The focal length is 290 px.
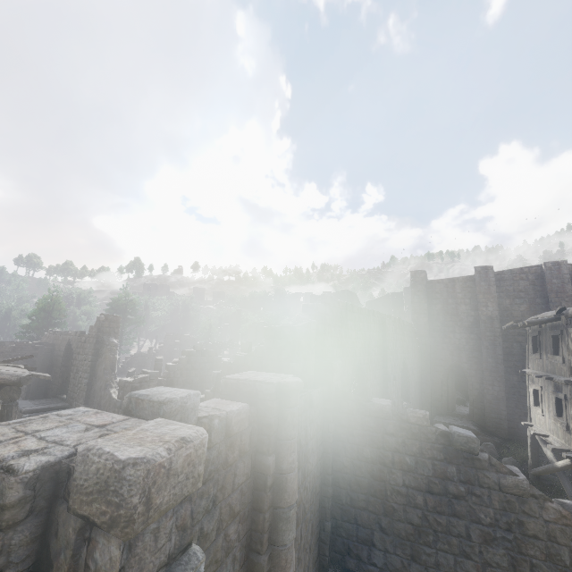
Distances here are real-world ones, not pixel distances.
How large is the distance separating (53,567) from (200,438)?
1.22 m

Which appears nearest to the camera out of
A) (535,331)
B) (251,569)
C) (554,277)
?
(251,569)

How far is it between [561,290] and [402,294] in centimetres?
3588

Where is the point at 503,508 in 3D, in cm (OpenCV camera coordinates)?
(608, 623, 800)

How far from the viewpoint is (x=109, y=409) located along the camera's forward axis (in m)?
15.8

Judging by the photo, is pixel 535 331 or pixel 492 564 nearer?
pixel 492 564

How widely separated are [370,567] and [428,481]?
326cm

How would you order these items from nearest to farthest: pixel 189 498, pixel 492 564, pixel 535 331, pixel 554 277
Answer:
1. pixel 189 498
2. pixel 492 564
3. pixel 535 331
4. pixel 554 277

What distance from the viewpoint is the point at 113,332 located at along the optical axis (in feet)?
61.7

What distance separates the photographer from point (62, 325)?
3173cm

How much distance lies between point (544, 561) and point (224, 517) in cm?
896

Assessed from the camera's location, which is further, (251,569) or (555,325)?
(555,325)

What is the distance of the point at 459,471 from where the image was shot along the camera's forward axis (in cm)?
852

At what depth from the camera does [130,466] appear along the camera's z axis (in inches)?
77.0

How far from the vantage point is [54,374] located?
22.0m

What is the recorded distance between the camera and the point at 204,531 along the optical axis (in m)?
4.19

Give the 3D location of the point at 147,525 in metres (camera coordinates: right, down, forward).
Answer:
(-0.95, 1.65, 1.97)

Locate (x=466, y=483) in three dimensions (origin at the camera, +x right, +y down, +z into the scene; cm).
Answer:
(529, 579, 841)

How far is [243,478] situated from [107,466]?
392 centimetres

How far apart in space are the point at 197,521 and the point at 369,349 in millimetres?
12387

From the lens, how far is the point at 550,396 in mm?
13469

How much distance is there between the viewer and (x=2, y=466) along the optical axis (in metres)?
2.07

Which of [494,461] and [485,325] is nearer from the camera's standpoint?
[494,461]
